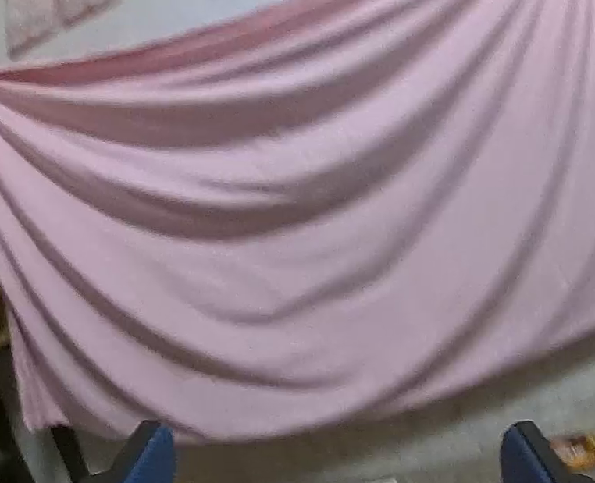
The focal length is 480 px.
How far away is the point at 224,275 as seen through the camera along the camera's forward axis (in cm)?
107.4

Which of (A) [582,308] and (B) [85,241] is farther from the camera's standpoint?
(B) [85,241]

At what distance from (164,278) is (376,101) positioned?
0.617 meters

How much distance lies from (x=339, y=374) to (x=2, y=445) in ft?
3.895

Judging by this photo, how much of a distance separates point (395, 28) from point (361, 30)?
0.245 ft

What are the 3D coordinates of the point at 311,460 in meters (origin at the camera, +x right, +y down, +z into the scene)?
(0.031, 0.570, 1.162)

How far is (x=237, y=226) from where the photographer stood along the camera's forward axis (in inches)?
41.95

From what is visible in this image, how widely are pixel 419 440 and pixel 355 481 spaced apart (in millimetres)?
200

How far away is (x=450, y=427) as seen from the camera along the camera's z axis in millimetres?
1096

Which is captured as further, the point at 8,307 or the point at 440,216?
the point at 8,307

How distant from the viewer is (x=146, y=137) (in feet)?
3.525

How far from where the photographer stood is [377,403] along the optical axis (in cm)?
100.4

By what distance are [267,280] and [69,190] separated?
21.77 inches

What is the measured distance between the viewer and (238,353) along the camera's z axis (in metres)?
1.043

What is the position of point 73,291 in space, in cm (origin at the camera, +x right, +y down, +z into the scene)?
(-55.0, 11.0, 108.4)

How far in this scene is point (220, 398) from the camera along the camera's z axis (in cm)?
105.1

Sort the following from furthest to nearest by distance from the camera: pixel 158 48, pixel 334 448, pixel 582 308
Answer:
pixel 334 448, pixel 158 48, pixel 582 308

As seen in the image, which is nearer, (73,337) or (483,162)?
(483,162)

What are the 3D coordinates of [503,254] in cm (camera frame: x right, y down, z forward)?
(43.4, 2.1, 95.4)

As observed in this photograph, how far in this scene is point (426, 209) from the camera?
1001 mm

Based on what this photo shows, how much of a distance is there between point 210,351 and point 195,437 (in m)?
0.220

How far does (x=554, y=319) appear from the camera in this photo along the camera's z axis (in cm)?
94.3

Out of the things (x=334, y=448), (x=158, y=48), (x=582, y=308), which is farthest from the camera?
(x=334, y=448)
